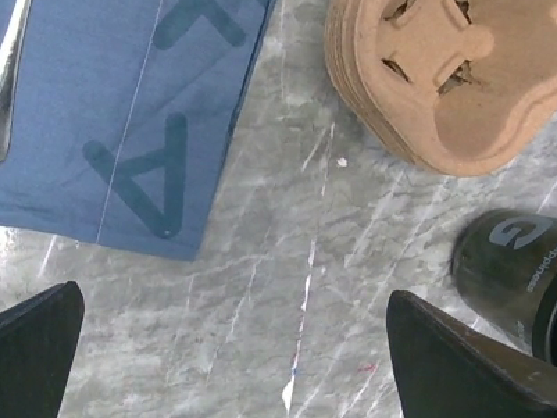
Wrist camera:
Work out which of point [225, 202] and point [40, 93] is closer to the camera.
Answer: Point [40, 93]
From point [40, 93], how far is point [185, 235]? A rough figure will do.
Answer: 9 cm
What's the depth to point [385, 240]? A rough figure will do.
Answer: 32 cm
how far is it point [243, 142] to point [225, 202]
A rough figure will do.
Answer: 3 cm
